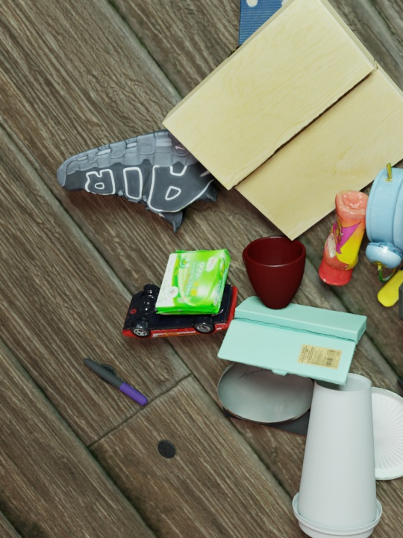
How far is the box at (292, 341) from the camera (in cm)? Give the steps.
Edges: (228, 328), (355, 351)
Actual span parallel to the image plane ≈ 18.3 cm
Span in the image = √((355 − 228)² + (351 − 328)²) = 129 px
Focal length ≈ 680 px
Distance from the camera = focal length × actual span / span in the image = 680 × 18.3 / 129 = 96.5 cm
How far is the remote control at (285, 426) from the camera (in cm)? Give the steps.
Edges: (223, 412), (309, 414)
Actual span parallel to the image plane ≈ 13.8 cm
Span in the image = √((309 − 223)² + (414 − 412)²) = 86 px
Distance from the camera = focal length × actual span / span in the image = 680 × 13.8 / 86 = 109.1 cm
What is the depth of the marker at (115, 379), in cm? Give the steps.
Edges: (87, 358), (145, 405)
Actual span parallel to the image plane ≈ 12.8 cm
Span in the image = √((145 − 87)² + (405 − 358)²) = 75 px
Distance from the camera = focal length × actual span / span in the image = 680 × 12.8 / 75 = 116.1 cm
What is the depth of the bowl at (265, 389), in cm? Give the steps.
Edges: (217, 385), (311, 406)
Actual span parallel to the image plane ≈ 14.5 cm
Span in the image = √((311 − 217)² + (406 − 385)²) = 96 px
Distance from the camera = focal length × actual span / span in the image = 680 × 14.5 / 96 = 102.7 cm
